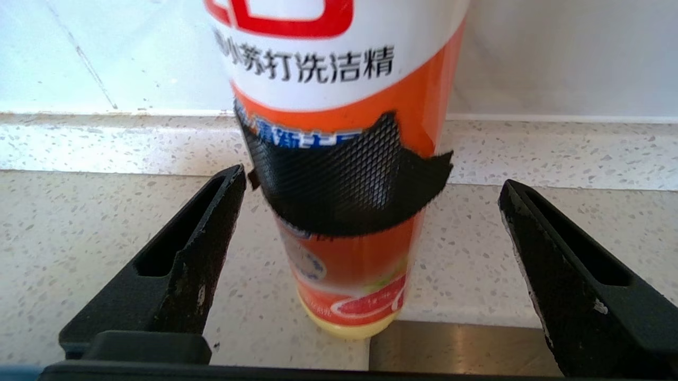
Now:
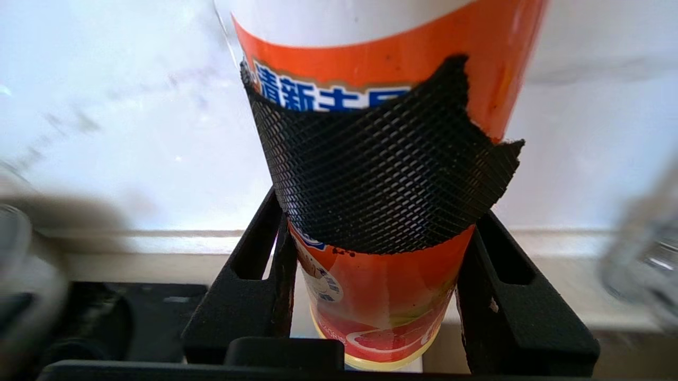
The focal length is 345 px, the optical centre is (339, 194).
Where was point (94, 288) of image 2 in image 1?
out of view
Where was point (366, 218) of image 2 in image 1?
on the gripper
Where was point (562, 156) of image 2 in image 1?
out of view
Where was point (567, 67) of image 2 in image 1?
out of view
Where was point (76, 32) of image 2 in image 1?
out of view
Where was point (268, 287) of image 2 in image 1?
on the gripper
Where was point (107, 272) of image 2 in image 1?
out of view
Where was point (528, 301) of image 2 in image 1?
on the gripper
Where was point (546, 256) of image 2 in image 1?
[651, 191]
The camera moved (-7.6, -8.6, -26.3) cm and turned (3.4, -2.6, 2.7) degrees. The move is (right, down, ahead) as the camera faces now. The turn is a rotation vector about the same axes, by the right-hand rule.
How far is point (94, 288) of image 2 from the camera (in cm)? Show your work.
In image 1: out of view, so can't triangulate
Depth by eye ≈ 51.8 cm
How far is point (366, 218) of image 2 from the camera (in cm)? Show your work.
In image 1: it moves with the camera, so can't triangulate
Depth by eye ≈ 7.3 cm
